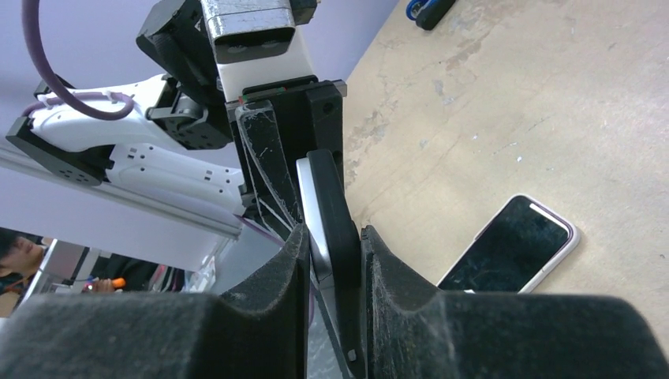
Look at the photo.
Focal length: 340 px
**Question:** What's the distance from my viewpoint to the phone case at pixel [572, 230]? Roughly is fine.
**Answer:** 0.29 meters

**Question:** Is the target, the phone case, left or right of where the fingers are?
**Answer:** Right

